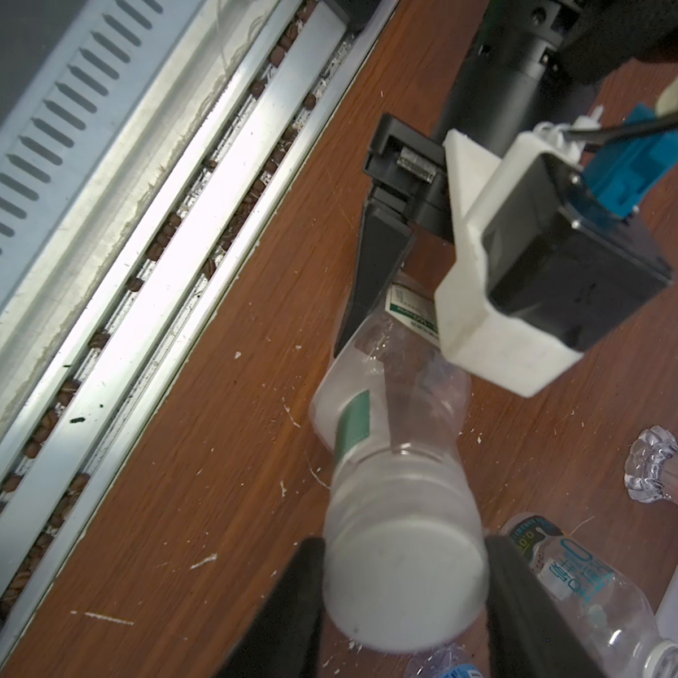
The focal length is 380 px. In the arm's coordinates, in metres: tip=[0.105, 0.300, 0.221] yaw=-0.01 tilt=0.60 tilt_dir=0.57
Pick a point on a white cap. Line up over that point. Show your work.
White cap: pixel (405, 552)
Spot straight below the gripper: (391, 558)
Offset right in the image ~ -0.003 m
Offset up in the image ~ 0.010 m
Image right, in the arm's axes = (cos(yaw), sin(yaw)) = (cos(-0.01), sin(-0.01)) = (1.000, -0.010)
Image up, in the arm's axes = (-sin(yaw), cos(yaw)) = (0.010, 1.000)
Move = offset right * image right + offset up * image up = -0.003 * (1.000, -0.010) + 0.010 * (0.010, 1.000) = (-0.003, 0.010) m
Target = tip + move = (0.105, 0.300) + (-0.003, 0.010) = (0.102, 0.310) m
Distance to move = sqrt((-0.003)**2 + 0.010**2) = 0.010 m
Lined up before moving (within 0.02 m)? 0.010 < 0.02, so yes
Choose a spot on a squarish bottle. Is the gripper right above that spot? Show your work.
Squarish bottle: pixel (602, 603)
Spot straight below the gripper: (391, 558)
Offset right in the image ~ 0.238 m
Offset up in the image ~ -0.172 m
Image right, in the arm's axes = (cos(yaw), sin(yaw)) = (cos(-0.01), sin(-0.01)) = (1.000, -0.010)
Image up, in the arm's axes = (-sin(yaw), cos(yaw)) = (0.010, 1.000)
Move = offset right * image right + offset up * image up = 0.238 * (1.000, -0.010) + (-0.172) * (0.010, 1.000) = (0.236, -0.174) m
Target = tip + move = (0.105, 0.300) + (0.236, -0.174) = (0.341, 0.126) m
Distance to move = sqrt(0.236**2 + (-0.174)**2) = 0.293 m
Lined up (within 0.02 m)? 0.293 >= 0.02, so no
